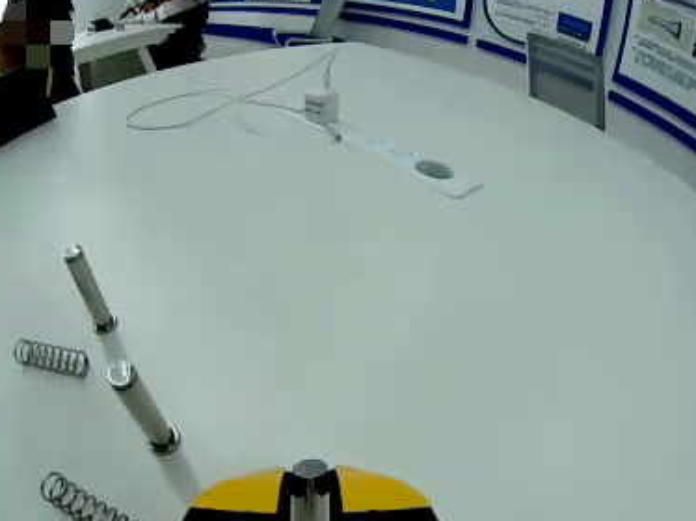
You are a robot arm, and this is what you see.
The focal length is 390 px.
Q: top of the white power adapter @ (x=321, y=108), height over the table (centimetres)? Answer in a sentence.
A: Its top is 4.0 cm up.
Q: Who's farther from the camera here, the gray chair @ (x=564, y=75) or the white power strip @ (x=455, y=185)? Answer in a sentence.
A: The gray chair lies farther out.
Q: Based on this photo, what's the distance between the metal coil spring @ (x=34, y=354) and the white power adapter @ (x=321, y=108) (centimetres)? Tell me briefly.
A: About 39.3 cm, straight-line.
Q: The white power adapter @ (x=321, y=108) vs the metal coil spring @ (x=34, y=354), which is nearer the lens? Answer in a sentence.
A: The nearer one is the metal coil spring.
